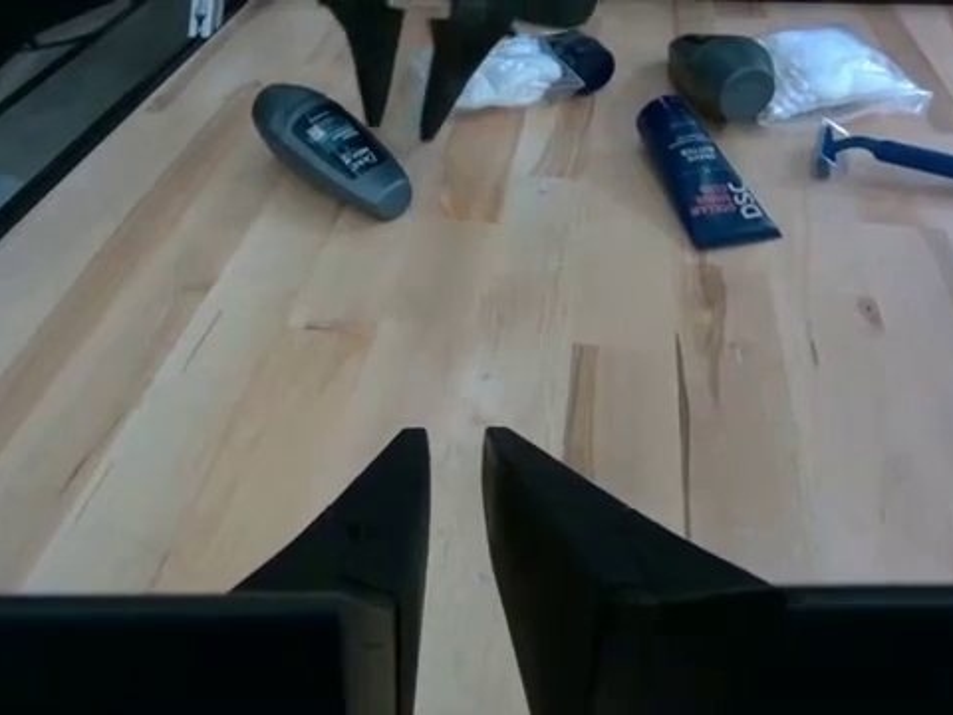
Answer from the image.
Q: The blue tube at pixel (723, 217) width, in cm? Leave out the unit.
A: 3.8
